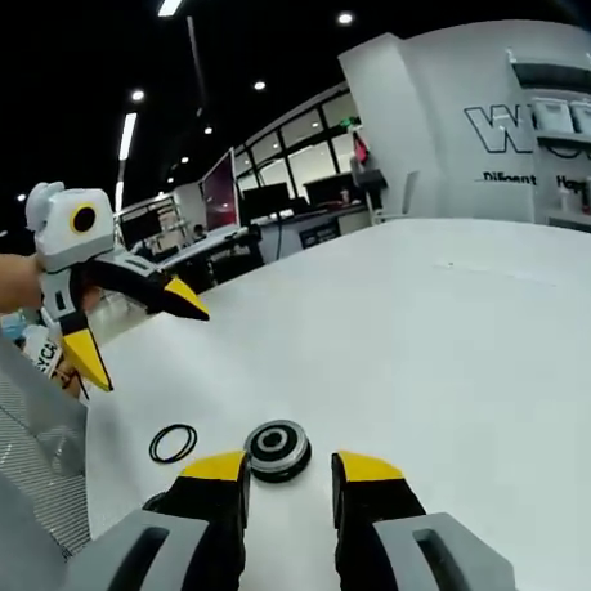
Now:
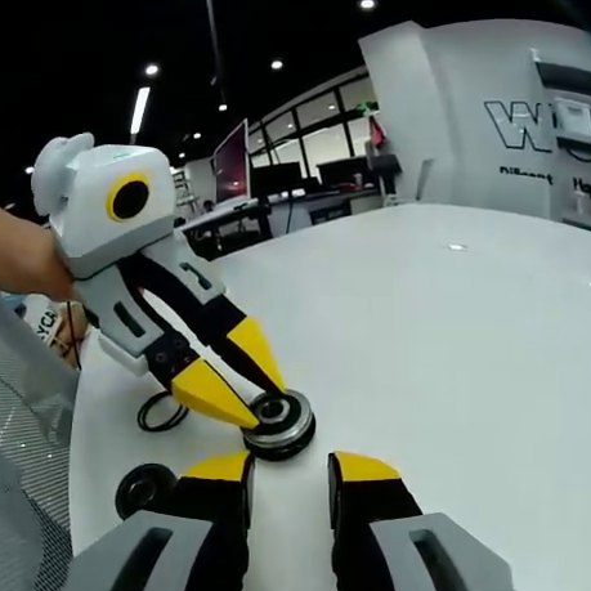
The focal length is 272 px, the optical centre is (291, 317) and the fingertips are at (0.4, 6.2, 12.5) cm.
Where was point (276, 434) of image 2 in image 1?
[275, 460]
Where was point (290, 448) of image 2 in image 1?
[288, 472]
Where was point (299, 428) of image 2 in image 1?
[296, 454]
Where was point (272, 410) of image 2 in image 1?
[271, 439]
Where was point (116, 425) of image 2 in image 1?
[129, 458]
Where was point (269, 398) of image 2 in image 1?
[268, 428]
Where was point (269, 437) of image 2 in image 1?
[269, 463]
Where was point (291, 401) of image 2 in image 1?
[288, 431]
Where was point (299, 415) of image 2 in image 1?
[296, 442]
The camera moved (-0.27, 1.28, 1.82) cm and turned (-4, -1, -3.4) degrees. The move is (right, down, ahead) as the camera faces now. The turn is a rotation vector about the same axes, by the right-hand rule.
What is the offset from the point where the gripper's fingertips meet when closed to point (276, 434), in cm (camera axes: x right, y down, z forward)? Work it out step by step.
Same point in image 1: (275, 460)
Lens distortion: too large to triangulate
Depth: about 13.1 cm
Right of the camera: about -0.8 cm
Down from the camera: about 6.0 cm
From the fingertips = (right, down, depth) - fingertips = (-0.8, 6.0, 13.1) - (0.4, 6.2, 12.5) = (-1.2, -0.2, 0.6) cm
Would the fingertips close on that exact spot? maybe
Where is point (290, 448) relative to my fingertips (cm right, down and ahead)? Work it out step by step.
Same point in image 1: (288, 472)
Lens distortion: too large to triangulate
Depth: about 13.0 cm
Right of the camera: about 0.0 cm
Down from the camera: about 6.8 cm
From the fingertips = (right, down, depth) - fingertips = (0.0, 6.8, 13.0) - (0.4, 6.2, 12.5) = (-0.4, 0.6, 0.5) cm
Would the fingertips close on that exact spot? yes
